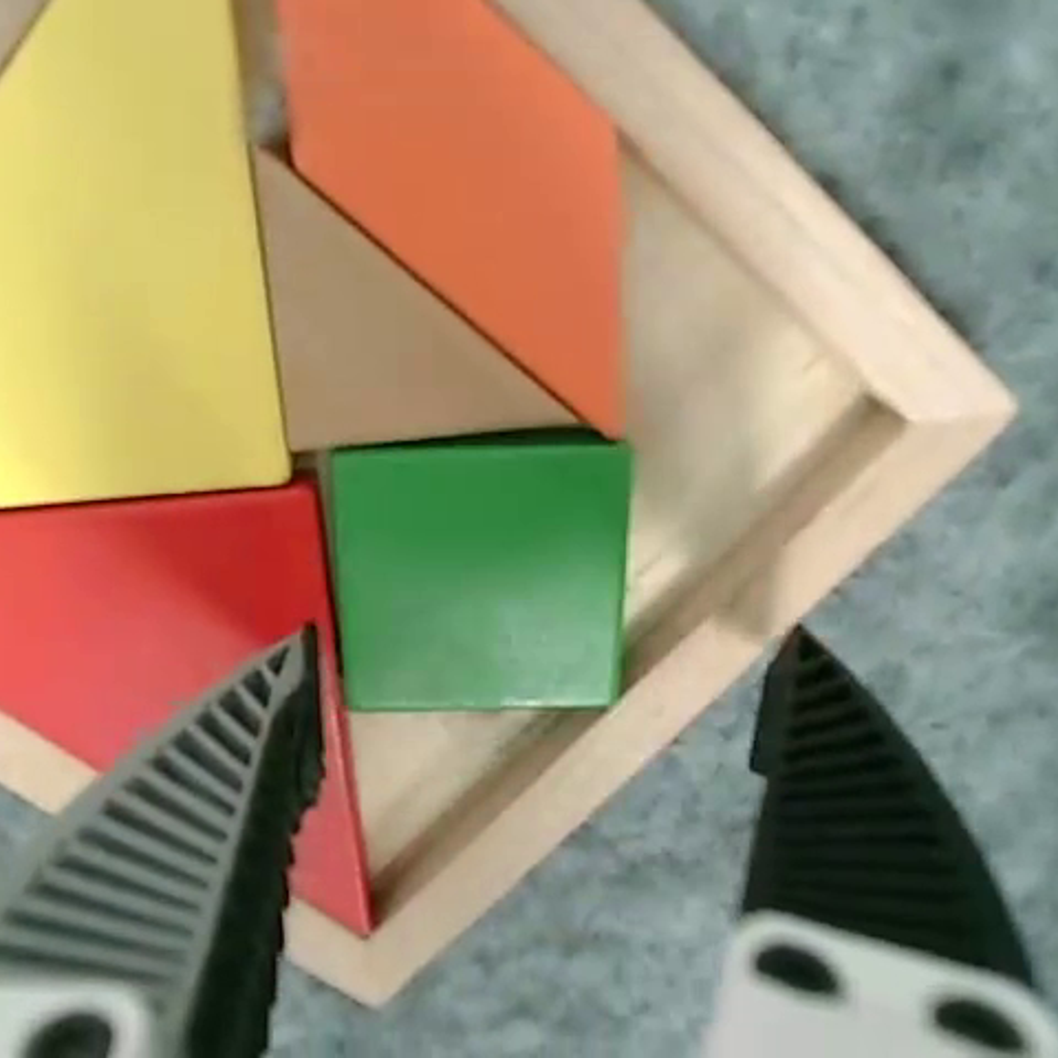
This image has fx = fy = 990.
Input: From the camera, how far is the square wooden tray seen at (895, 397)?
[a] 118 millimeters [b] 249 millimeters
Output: a
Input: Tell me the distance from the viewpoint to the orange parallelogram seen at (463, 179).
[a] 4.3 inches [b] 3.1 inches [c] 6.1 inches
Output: a
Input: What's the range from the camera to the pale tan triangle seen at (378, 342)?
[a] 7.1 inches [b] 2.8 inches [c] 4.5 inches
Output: c
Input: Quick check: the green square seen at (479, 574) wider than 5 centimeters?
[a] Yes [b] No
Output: b
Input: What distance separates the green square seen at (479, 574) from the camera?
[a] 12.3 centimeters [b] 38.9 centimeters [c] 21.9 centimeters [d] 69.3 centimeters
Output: a
